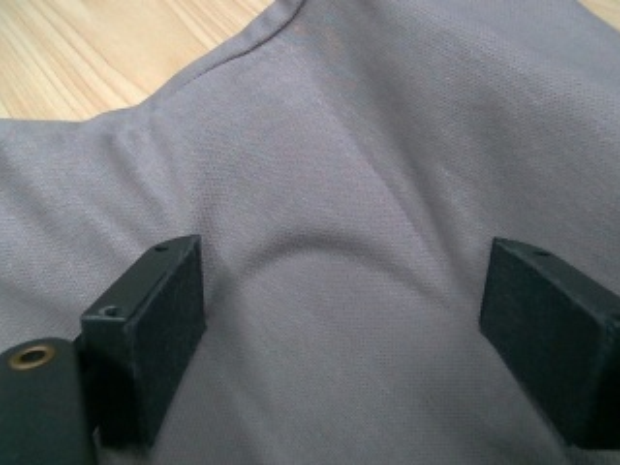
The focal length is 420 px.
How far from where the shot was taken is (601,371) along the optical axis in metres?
0.066

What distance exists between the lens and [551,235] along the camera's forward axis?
0.353 feet

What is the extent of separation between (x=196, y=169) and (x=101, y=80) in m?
0.073

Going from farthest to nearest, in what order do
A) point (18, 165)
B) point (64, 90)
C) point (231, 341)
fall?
point (64, 90) → point (18, 165) → point (231, 341)

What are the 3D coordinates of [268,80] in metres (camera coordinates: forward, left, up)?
(0.154, 0.015, 0.056)

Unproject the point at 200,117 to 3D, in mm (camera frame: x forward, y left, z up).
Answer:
(134, 35, 37)

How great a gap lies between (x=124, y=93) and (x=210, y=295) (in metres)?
0.094

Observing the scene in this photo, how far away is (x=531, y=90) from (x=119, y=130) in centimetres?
11.6

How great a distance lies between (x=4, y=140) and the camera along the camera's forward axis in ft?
0.400

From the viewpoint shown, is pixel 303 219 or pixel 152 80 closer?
pixel 303 219

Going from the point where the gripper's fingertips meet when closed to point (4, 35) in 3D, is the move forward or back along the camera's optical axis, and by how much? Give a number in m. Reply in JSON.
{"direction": "forward", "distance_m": 0.053}

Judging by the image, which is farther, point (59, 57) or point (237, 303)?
point (59, 57)

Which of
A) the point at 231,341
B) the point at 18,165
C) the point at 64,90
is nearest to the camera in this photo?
the point at 231,341

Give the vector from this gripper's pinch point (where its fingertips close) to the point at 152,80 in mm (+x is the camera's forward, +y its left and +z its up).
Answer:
(42, 65, 63)

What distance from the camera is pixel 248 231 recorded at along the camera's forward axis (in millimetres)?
103

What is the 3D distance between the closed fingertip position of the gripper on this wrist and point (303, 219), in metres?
0.014

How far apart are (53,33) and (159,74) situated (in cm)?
5.3

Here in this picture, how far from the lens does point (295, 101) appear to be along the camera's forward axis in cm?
14.3

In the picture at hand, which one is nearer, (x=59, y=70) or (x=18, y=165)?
(x=18, y=165)

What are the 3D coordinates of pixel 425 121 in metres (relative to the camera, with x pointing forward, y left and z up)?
(0.120, -0.033, 0.032)

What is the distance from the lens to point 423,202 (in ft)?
0.380

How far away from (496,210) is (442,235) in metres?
0.015

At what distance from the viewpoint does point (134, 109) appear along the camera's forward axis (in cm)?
13.9

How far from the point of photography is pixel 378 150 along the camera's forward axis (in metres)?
0.128

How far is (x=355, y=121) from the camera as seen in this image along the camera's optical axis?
0.445 ft

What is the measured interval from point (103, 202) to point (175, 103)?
0.049 metres

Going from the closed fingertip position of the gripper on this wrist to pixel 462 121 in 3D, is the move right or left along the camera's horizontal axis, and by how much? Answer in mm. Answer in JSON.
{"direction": "right", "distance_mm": 34}
